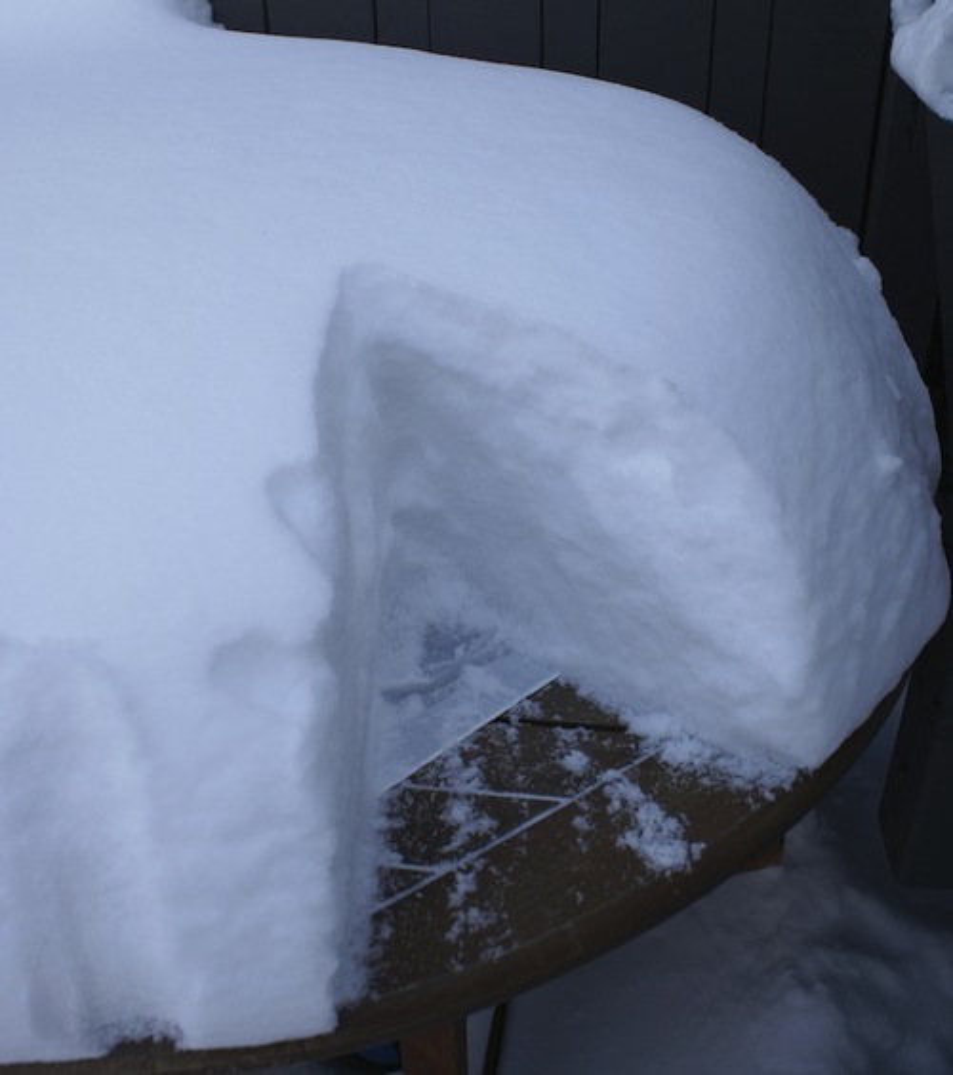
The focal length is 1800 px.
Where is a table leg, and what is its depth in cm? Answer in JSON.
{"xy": [437, 1051], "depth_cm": 159.7}
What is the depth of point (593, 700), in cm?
150.3
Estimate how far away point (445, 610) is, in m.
1.54
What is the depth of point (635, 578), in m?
1.43
